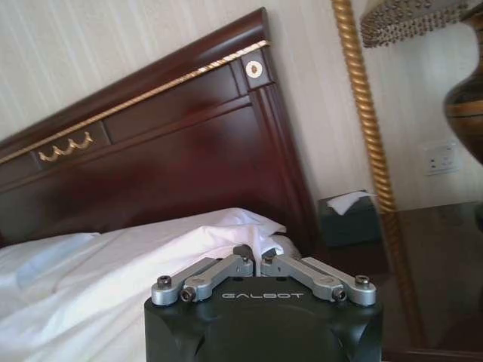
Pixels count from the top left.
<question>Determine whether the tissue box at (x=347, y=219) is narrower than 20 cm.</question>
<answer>Yep</answer>
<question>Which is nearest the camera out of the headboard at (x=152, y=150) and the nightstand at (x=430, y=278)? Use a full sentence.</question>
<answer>From the camera's viewpoint, the closer of the headboard at (x=152, y=150) and the nightstand at (x=430, y=278) is the nightstand.</answer>
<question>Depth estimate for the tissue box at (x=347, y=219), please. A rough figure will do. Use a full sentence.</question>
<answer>Along the camera's viewing axis, the tissue box at (x=347, y=219) is 68 cm out.</answer>
